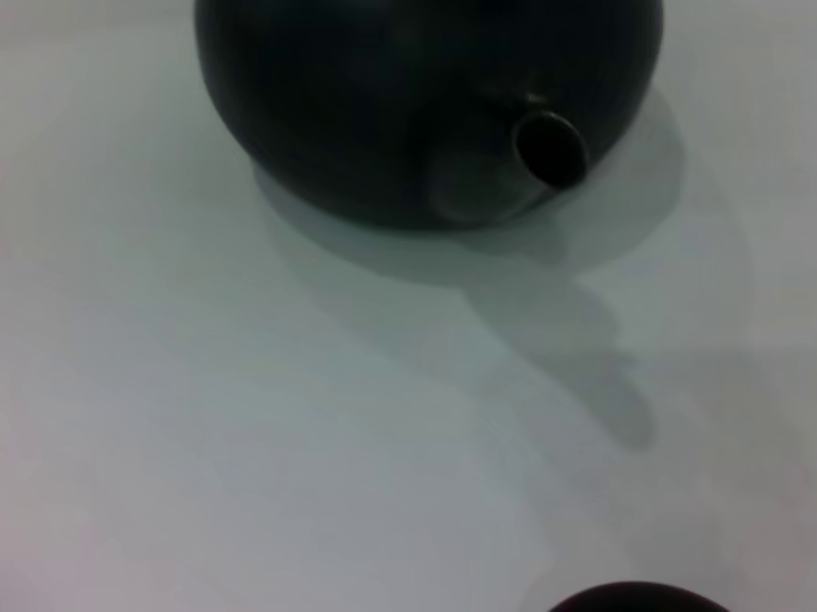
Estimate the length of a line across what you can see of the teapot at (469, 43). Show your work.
Real size ≈ 12.7 cm
Edges: (199, 43), (660, 43)
Size in pixels = 660 − 199 = 461 px
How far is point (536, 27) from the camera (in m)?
0.232
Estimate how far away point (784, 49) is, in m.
0.356
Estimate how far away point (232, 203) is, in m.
0.299
